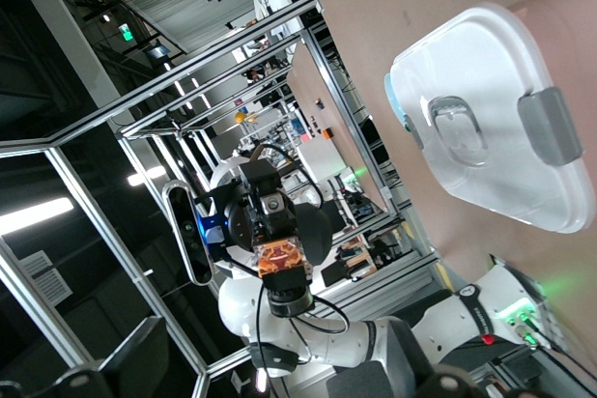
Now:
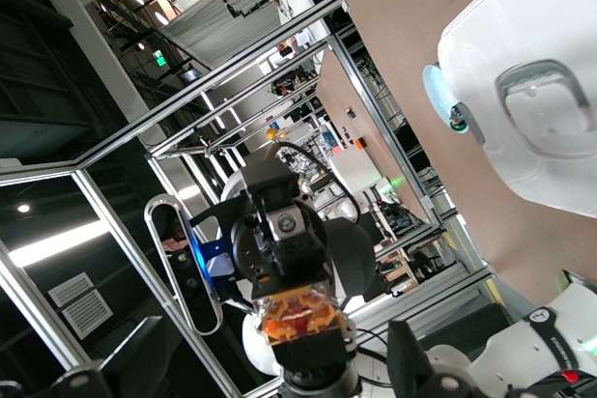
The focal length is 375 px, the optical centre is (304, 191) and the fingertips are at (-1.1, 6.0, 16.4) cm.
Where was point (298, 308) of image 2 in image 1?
[279, 253]
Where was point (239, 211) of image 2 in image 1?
[231, 194]
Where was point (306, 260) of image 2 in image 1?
[285, 226]
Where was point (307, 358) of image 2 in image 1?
[283, 283]
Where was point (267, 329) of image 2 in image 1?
[260, 265]
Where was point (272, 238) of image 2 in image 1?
[263, 212]
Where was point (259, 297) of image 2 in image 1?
[257, 244]
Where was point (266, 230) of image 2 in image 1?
[259, 207]
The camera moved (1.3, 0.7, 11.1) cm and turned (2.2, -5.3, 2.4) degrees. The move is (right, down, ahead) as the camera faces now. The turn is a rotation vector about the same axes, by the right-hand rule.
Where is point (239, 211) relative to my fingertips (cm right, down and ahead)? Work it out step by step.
In image 1: (231, 194)
Lens distortion: small
With the camera's turn undone = (231, 194) rotated by (-2.2, 5.3, -2.4) degrees = (267, 211)
Disparity in x = 267 - 239 = 28 px
Pixels from centre = 267 - 304 = -37 px
Depth = (focal length * move right - pixels from centre * move ahead) / disparity = (375 * 1.3 - (-37) * 11.1) / 28 = (487.5 - (-410.7)) / 28 = 898.2 / 28 = 32.1 cm
Right of the camera = (x - centre x) * depth / focal length = (239 - 304) * 32.1 / 375 = -5.6 cm
Down from the camera = (y - centre y) * depth / focal length = (211 - 191) * 32.1 / 375 = 1.7 cm
Offset = (right, down, depth) - fingertips = (-5.6, 1.7, 32.1) - (-1.1, 6.0, 16.4) = (-4.5, -4.3, 15.7) cm
Would the fingertips close on that exact spot? no
